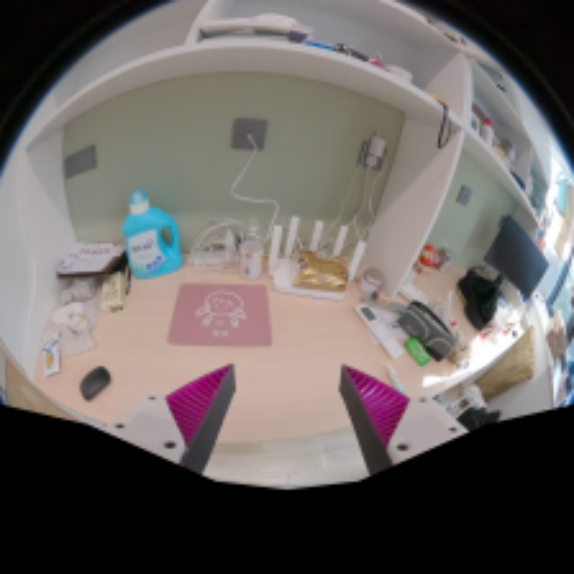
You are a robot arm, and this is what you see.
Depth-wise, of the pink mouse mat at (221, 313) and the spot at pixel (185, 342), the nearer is the spot at pixel (185, 342).
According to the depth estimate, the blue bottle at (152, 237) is 21.1 inches from the camera.
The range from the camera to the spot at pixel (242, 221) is 27.1 inches.
